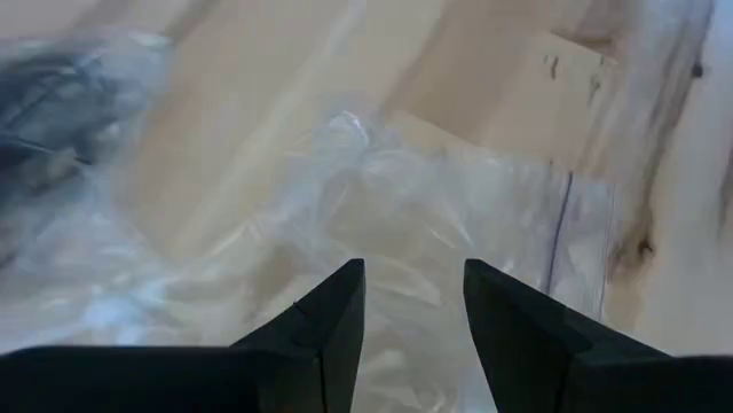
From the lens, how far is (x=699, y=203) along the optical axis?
0.172 metres

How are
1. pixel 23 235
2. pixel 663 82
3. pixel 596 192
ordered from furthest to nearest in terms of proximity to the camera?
1. pixel 663 82
2. pixel 596 192
3. pixel 23 235

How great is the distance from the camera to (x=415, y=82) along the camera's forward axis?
18.8 cm

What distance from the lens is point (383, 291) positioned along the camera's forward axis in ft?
0.510

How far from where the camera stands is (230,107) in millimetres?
181

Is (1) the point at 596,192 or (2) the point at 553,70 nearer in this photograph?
(1) the point at 596,192

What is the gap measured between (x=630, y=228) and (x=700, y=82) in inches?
3.85

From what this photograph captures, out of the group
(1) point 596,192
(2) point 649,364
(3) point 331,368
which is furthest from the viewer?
(1) point 596,192

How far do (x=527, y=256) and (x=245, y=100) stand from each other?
151 millimetres

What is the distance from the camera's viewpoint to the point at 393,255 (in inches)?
6.32

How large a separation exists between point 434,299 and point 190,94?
15.2 cm

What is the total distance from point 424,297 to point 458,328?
18mm

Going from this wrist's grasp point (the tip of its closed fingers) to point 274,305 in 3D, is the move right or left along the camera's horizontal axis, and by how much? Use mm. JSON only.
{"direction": "left", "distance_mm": 49}

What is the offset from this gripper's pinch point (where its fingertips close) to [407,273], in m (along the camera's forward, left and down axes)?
(0.049, -0.006, 0.008)

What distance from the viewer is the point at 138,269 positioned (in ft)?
0.504

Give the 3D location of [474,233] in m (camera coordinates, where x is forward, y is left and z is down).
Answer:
(0.165, -0.046, 0.010)

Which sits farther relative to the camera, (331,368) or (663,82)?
(663,82)

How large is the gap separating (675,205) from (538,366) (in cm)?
16.0

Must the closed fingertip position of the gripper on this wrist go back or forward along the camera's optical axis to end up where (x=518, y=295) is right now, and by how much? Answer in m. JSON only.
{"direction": "back", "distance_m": 0.032}

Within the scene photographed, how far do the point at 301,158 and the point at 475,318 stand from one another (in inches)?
4.44

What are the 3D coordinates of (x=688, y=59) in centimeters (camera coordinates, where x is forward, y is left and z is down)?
(19.8, -17.2, -8.1)

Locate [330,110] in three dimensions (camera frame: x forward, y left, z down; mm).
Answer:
(182, 19, -49)

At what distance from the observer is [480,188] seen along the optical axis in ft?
0.562

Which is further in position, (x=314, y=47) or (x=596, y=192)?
(x=314, y=47)

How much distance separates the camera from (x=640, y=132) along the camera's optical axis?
0.601 ft

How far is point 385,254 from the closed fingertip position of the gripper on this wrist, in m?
0.051

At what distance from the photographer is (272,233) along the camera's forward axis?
162 millimetres
